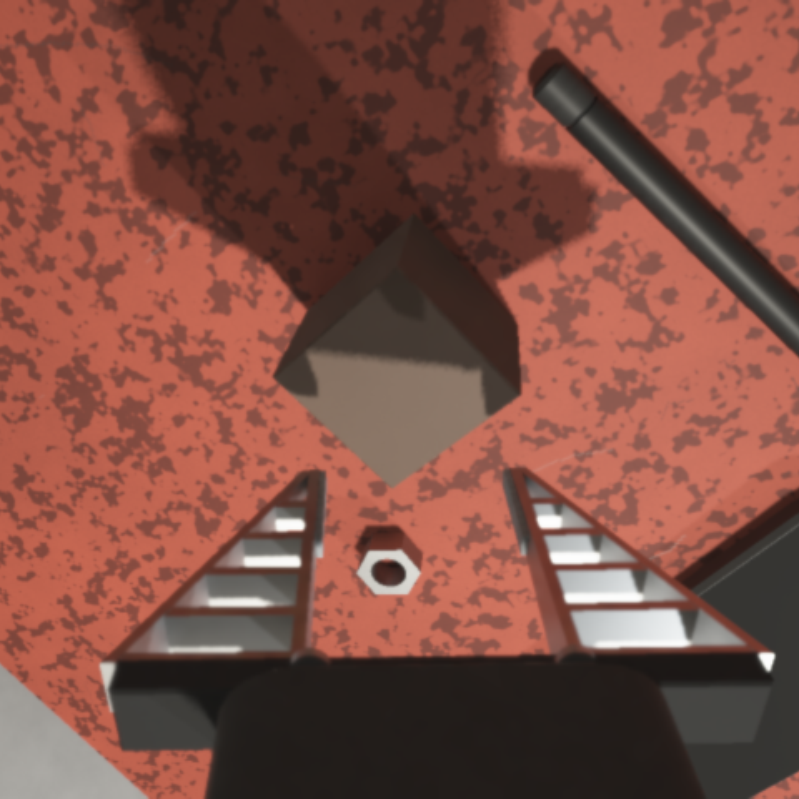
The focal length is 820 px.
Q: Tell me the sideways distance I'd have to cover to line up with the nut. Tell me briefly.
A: 2 millimeters left to line up with the nut.
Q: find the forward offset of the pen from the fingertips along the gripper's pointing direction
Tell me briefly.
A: About 39 millimeters.
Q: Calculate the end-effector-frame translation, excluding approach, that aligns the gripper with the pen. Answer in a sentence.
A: 61 millimeters right and 38 millimeters up should do it.
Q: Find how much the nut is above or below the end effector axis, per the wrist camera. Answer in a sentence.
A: Shift 71 millimeters down to line up.
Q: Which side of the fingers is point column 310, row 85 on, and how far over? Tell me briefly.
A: Best guess: 21 millimeters left.
